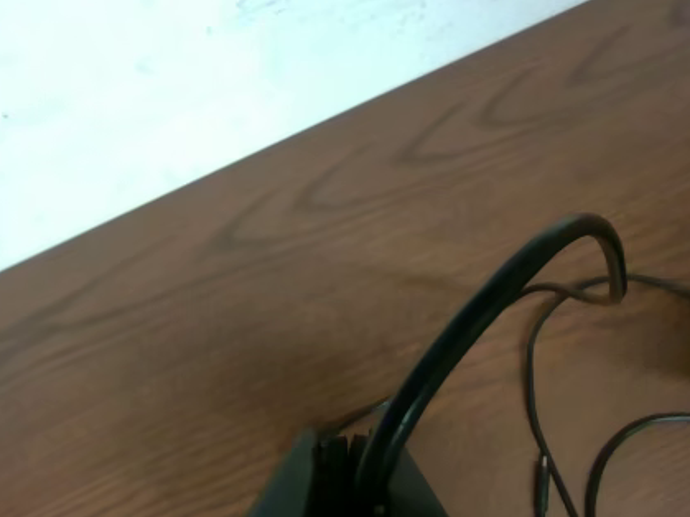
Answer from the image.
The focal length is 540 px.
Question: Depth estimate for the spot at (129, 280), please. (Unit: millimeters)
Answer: 516mm

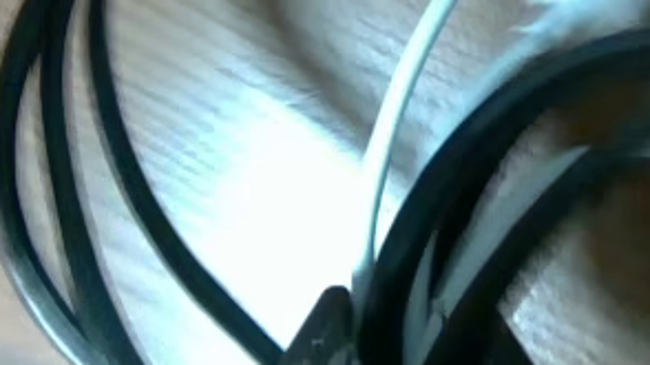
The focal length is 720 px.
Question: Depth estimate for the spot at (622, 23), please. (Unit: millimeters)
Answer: 115mm

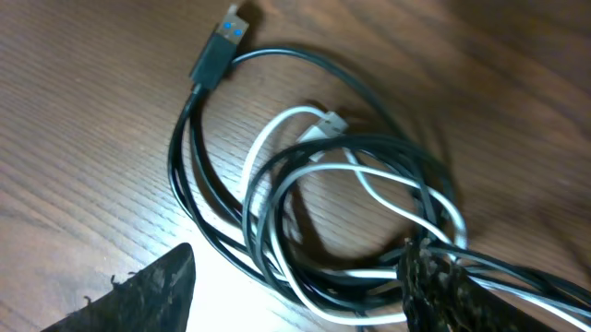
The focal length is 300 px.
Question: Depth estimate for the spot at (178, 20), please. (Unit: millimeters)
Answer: 176mm

